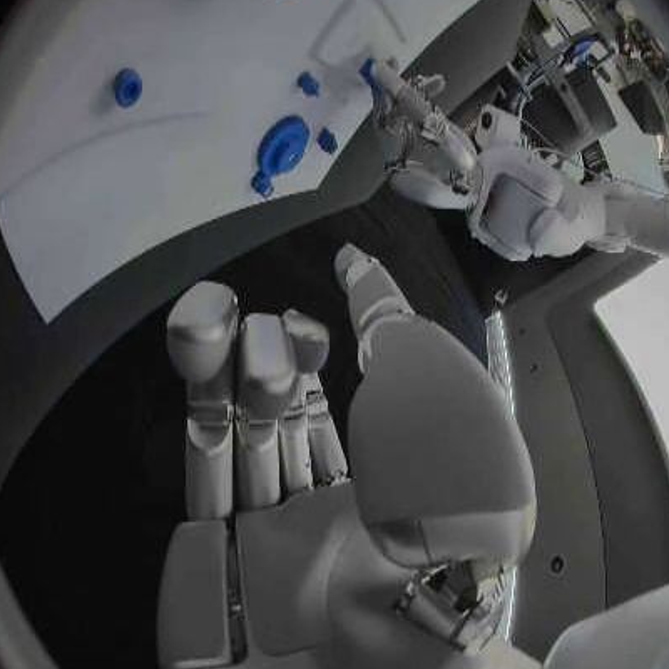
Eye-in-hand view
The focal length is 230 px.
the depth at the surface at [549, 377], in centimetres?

134.7 centimetres.

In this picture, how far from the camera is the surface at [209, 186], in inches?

7.0 inches.

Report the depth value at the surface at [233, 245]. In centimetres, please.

32.4 centimetres.

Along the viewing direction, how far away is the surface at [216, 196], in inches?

7.8 inches.

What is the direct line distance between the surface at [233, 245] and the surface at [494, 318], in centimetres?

280.3 centimetres.

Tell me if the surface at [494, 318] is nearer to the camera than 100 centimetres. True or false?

False.

